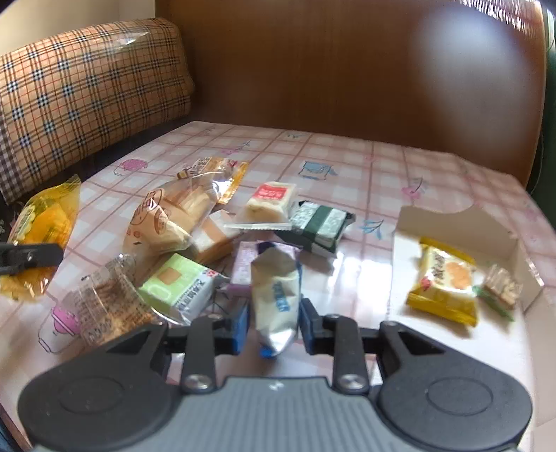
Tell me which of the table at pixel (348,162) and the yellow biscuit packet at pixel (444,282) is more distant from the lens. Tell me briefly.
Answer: The farther one is the table.
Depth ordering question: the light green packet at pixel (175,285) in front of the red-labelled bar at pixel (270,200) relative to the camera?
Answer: yep
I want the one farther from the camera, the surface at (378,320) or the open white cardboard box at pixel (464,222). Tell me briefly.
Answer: The open white cardboard box at pixel (464,222) is more distant.
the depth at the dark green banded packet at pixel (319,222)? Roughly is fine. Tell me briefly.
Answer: It's 236 millimetres away.
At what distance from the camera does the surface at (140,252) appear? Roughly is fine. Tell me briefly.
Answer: Close to 209 millimetres.
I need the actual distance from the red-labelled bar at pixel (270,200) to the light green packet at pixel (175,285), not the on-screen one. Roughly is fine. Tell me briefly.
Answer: roughly 109 millimetres
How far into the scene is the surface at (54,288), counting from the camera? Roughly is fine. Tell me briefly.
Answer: The depth is 187 millimetres.
